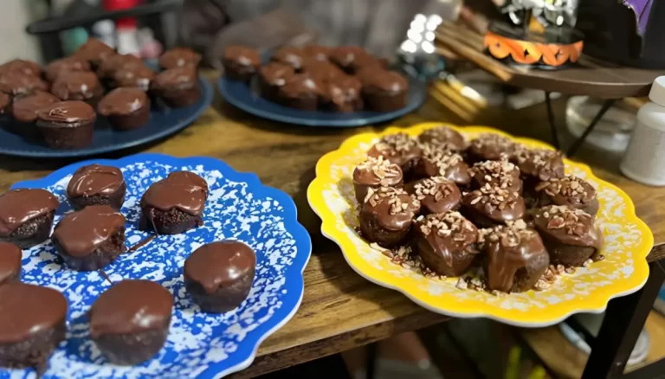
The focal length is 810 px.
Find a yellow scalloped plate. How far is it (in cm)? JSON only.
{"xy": [471, 302], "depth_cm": 59.0}
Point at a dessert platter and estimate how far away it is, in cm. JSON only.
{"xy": [479, 224], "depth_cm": 67.0}
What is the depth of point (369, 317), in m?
0.60
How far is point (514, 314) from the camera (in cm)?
58.0
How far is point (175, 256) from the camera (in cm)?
63.5
